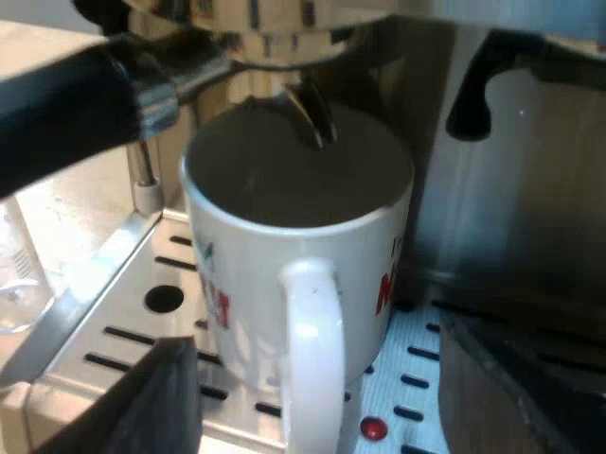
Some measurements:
Looking at this photo, what's the depth of the point at [521, 287]? Report lengths in cm. Digits only.
27.6
Is the spouts near [308, 113] less than 10 cm from the camera?
no
depth of the point at [399, 102]
Report lengths in cm. Digits only.
22.7
Distance of the point at [67, 188] from the lens? Report lengths in cm. Digits only.
41.9
